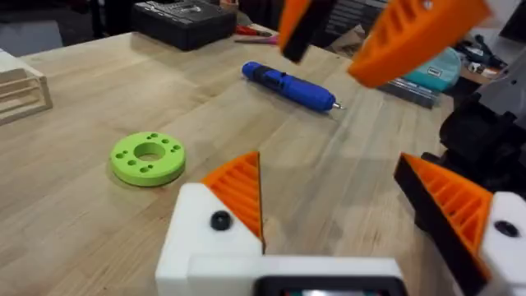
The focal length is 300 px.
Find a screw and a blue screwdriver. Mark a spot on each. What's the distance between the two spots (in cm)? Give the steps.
Screw: pixel (219, 219), depth ~ 14.6 cm
Blue screwdriver: pixel (307, 94), depth ~ 57.9 cm
Difference in the image plane ~ 18.1 cm
Depth difference = 57.9 - 14.6 = 43.3 cm
Distance = sqrt(difference in the image plane**2 + depth difference**2) = sqrt(18.1**2 + 43.3**2) = 46.9 cm
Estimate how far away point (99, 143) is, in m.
0.40
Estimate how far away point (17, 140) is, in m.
0.38
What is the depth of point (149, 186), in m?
0.36
